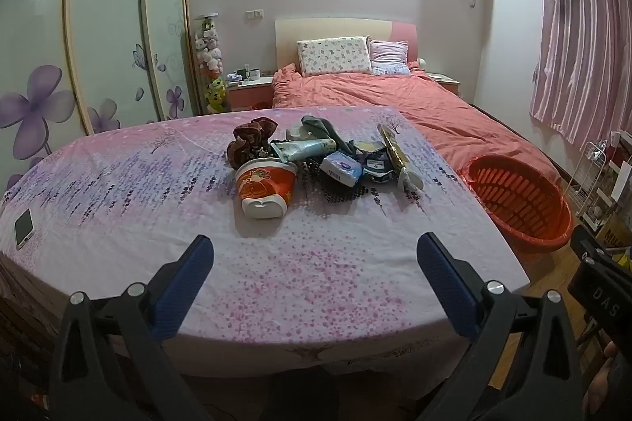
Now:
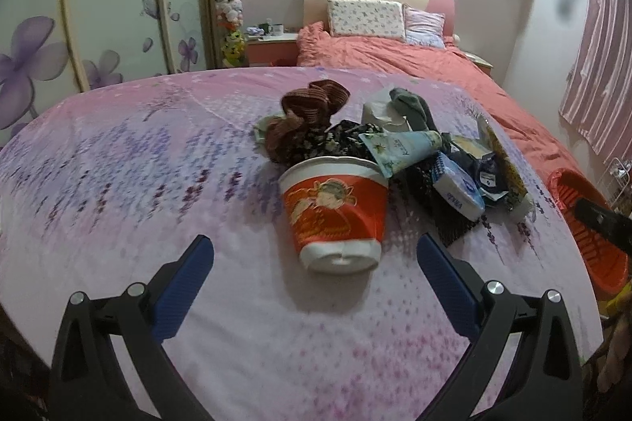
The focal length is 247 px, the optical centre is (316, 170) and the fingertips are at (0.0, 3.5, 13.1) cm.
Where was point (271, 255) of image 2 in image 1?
[230, 213]
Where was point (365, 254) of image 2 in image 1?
[273, 201]
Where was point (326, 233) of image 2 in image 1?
[254, 194]
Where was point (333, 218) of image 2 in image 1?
[257, 186]
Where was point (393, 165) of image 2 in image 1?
[289, 157]
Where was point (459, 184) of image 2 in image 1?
[335, 164]
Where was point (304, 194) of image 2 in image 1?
[245, 178]
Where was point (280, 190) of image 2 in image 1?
[236, 180]
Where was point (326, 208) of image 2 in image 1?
[254, 182]
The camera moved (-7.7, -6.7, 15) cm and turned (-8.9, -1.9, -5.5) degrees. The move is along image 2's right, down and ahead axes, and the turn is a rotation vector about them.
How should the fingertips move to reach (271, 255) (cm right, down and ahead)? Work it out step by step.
Same point in image 1: (230, 213)
Lens distortion: small
With the camera's turn undone = (230, 213) rotated by (8.9, 1.9, 5.5) degrees = (238, 166)
Parallax in y = 166 − 255 = -89 px
Pixels from centre = 166 − 170 = -4 px
Depth = (focal length × move down − pixels from centre × move ahead) / parallax = (247 × (-6.7) − (-4) × 15) / (-89) = (-1654.9 − (-60)) / (-89) = -1594.9 / (-89) = 17.9 cm
Right of the camera ≈ -3.4 cm
Down from the camera ≈ 6.5 cm
From the fingertips = (right, down, depth) − fingertips = (-3.4, 6.5, 17.9) − (0.0, 3.5, 13.1) = (-3.4, 3.0, 4.8) cm
Would closing now pinch that exact spot? no
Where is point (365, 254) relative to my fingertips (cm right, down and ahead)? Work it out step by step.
Same point in image 1: (273, 201)
Lens distortion: small
With the camera's turn undone = (273, 201) rotated by (8.9, 1.9, 5.5) degrees = (281, 159)
Parallax in y = 159 − 254 = -95 px
Pixels from centre = 159 − 170 = -11 px
Depth = (focal length × move down − pixels from centre × move ahead) / parallax = (247 × (-6.7) − (-11) × 15) / (-95) = (-1654.9 − (-165)) / (-95) = -1489.9 / (-95) = 15.7 cm
Right of the camera ≈ 3.3 cm
Down from the camera ≈ 5.6 cm
From the fingertips = (right, down, depth) − fingertips = (3.3, 5.6, 15.7) − (0.0, 3.5, 13.1) = (3.3, 2.1, 2.6) cm
Would closing now pinch that exact spot? no
